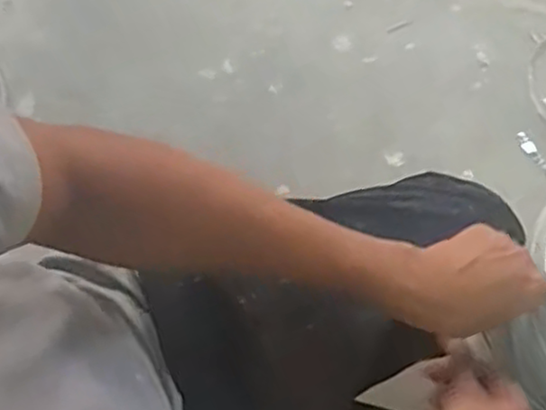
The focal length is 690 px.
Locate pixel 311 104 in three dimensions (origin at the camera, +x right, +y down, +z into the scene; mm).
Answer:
(60, -153, 1049)

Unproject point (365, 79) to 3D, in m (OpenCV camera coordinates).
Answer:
(0.146, -0.199, 1.084)

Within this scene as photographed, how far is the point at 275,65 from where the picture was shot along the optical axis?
3.670ft

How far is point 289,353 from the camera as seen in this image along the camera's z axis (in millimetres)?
559

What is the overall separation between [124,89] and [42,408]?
799 mm

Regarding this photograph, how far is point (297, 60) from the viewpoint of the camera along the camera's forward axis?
1.118 meters

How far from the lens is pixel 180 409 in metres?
0.523

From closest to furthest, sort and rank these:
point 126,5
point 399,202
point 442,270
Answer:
1. point 442,270
2. point 399,202
3. point 126,5

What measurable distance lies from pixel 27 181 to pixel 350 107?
29.56 inches

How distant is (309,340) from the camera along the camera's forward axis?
56.2 centimetres

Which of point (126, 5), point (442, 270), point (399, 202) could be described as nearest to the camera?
point (442, 270)

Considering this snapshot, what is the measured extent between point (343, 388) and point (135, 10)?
2.753ft

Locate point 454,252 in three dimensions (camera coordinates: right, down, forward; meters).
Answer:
(0.141, 0.037, 0.535)

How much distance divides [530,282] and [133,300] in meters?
0.306

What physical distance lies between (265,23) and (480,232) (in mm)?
708

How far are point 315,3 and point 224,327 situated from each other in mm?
754

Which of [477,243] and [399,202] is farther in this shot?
[399,202]

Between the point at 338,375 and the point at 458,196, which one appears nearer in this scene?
the point at 338,375

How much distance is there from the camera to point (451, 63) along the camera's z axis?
108.4 centimetres

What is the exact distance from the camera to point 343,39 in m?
1.127

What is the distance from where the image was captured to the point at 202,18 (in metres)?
1.174

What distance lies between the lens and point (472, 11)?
114.9 cm

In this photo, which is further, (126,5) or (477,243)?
(126,5)
